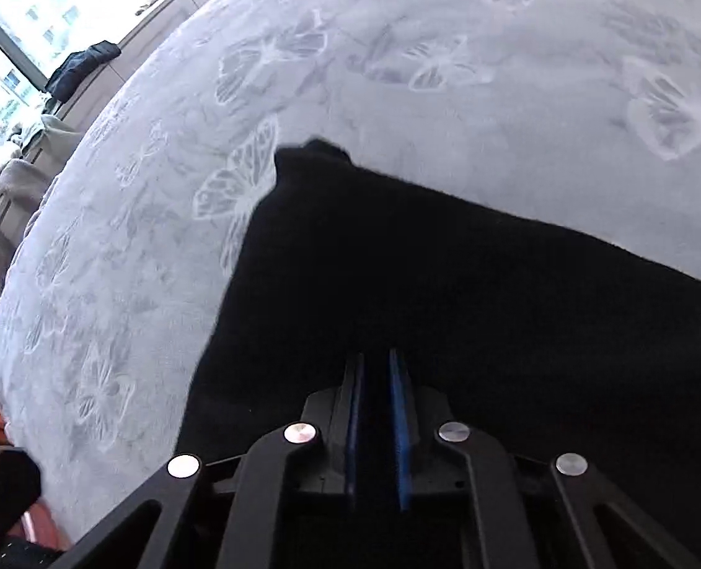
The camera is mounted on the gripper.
Comparing the spot at pixel [193, 41] with the spot at pixel [439, 201], the nearer to the camera is the spot at pixel [439, 201].
Going straight from the spot at pixel [473, 274] to the spot at pixel [398, 2] covers 277 millimeters.
The estimated depth of the spot at pixel [284, 121] from the camera is 233 millimeters.
From the lens, the spot at pixel [398, 2] is about 263 millimeters away.
From the lens, the spot at pixel [379, 5] is about 270 millimeters away.
From the viewpoint of this photo, the spot at pixel [473, 274] is 127 millimeters away.
The estimated distance from the spot at pixel [439, 201] to the spot at pixel [284, 121] is 142 millimeters.
